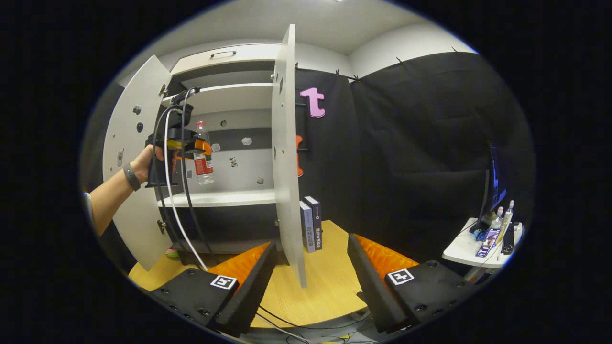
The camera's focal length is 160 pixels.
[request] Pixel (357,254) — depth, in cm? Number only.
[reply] 10.7
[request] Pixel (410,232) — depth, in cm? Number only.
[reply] 82.5
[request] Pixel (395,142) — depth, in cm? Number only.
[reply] 90.8
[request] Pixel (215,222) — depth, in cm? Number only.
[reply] 75.4
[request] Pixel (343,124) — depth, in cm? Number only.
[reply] 109.4
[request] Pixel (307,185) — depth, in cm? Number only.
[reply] 103.3
